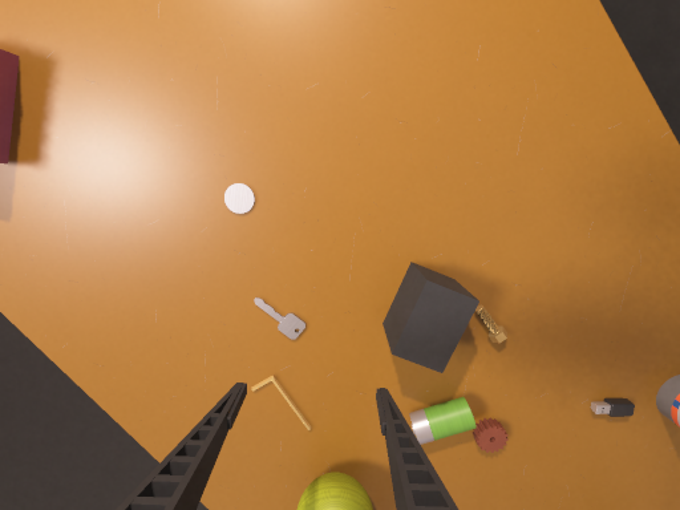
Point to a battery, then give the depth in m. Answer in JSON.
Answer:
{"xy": [442, 420], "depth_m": 0.293}

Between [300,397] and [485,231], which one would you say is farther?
[300,397]

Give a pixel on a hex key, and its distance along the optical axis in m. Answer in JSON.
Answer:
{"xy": [284, 395], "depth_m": 0.309}

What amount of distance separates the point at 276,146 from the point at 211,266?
11.0 centimetres

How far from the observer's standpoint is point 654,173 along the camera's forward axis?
0.27 m

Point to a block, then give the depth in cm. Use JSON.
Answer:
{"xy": [428, 318], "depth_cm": 24.1}

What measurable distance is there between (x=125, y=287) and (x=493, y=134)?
1.044ft

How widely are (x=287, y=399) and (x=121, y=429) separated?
56.56 inches

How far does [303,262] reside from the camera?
28.8cm

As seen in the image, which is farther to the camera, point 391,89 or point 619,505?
point 619,505

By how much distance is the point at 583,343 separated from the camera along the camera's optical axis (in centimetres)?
30.4

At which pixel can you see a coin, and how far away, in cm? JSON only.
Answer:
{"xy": [239, 198], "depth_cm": 27.5}

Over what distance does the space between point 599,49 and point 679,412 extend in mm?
298

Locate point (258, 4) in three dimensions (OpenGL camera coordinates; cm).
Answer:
(-5.8, 17.6, -24.8)

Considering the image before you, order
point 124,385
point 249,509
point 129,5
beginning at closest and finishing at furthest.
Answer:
point 129,5 → point 124,385 → point 249,509

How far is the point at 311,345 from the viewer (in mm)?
304

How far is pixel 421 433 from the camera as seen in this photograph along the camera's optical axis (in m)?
0.29

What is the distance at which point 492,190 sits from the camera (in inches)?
10.86

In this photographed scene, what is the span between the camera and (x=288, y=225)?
281mm

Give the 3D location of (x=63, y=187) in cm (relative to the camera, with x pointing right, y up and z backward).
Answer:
(-21.6, 5.2, -27.5)

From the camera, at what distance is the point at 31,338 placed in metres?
0.30

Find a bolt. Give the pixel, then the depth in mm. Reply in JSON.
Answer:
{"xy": [492, 326], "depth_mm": 290}

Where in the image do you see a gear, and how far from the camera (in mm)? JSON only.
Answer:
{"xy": [490, 434], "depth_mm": 310}
